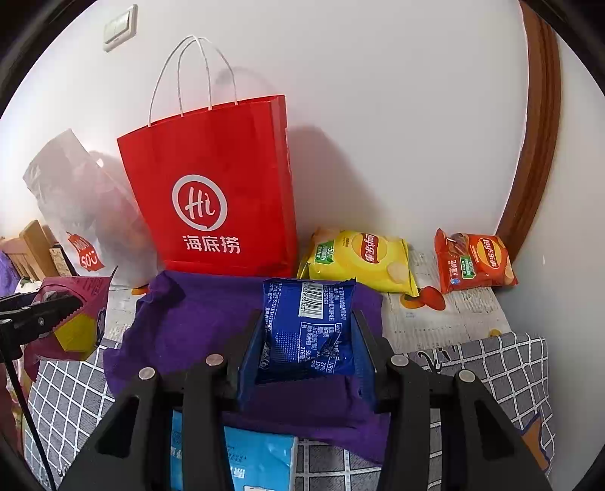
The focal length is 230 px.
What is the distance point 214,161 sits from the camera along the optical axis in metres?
0.230

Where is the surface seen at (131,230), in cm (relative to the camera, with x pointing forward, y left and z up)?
(31.0, 29.7, 4.4)

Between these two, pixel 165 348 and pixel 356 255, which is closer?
pixel 165 348

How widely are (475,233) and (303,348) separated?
1.608 ft

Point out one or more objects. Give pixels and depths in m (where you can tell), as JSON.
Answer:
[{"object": "plastic bag", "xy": [75, 204]}, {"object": "cloth", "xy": [196, 321], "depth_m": 0.309}, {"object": "paper bag", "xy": [212, 189], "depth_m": 0.254}]

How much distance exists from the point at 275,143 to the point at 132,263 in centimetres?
31.8

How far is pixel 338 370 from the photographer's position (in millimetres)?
98

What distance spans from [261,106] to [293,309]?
18.6cm

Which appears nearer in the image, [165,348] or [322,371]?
[322,371]

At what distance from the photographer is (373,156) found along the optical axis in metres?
0.340

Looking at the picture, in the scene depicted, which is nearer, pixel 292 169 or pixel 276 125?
pixel 276 125

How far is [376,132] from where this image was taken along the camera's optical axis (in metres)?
0.314

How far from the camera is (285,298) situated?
0.391 ft

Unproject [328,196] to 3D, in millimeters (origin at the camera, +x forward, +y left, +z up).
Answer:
(387, -36, 103)

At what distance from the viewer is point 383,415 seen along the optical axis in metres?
0.185

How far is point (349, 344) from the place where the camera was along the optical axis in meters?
0.104

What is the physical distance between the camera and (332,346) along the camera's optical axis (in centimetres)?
10.2

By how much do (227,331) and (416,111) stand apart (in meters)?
0.436
